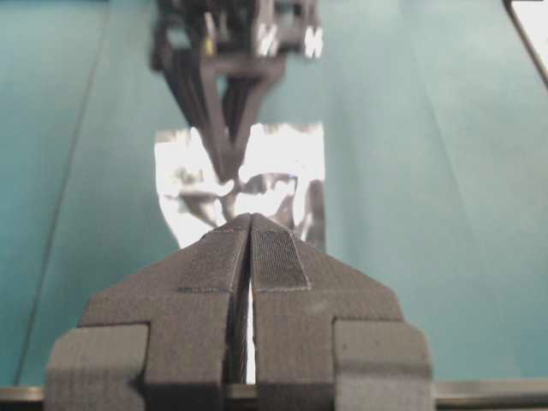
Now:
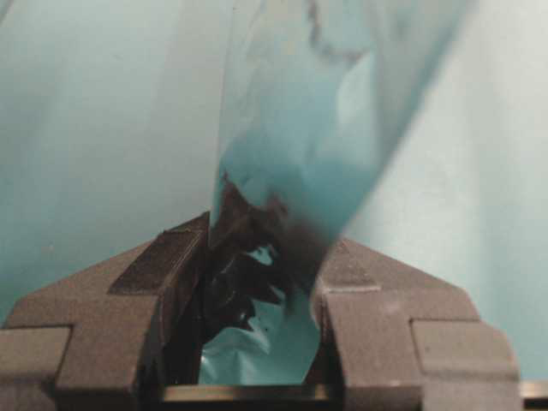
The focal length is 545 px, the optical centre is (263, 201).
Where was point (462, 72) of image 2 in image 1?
[343, 179]
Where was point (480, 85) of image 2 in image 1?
[353, 184]
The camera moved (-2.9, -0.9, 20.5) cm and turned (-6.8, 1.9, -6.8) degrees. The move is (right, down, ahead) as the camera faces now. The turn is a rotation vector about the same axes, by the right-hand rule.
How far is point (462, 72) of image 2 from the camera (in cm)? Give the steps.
In image 1: (343, 179)
Lens distortion: small
Without the rotation = (343, 179) rotated by (6.8, -1.9, 6.8) degrees = (331, 123)
Parallax in x = 331 - 462 = -131 px
Pixels from centre = 331 - 263 = 68 px
Depth = (focal length * move right - pixels from centre * move ahead) / parallax = (545 * (-2.9) - 68 * 20.5) / (-131) = (-1580.5 - 1394) / (-131) = -2974.5 / (-131) = 22.7 cm
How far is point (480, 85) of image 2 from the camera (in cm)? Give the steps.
In image 1: (353, 184)
Lens distortion: small
Without the rotation = (353, 184) rotated by (6.8, -1.9, 6.8) degrees = (341, 129)
Parallax in x = 341 - 480 = -139 px
Pixels from centre = 341 - 263 = 78 px
Depth = (focal length * move right - pixels from centre * move ahead) / parallax = (545 * (-2.9) - 78 * 20.5) / (-139) = (-1580.5 - 1599) / (-139) = -3179.5 / (-139) = 22.9 cm
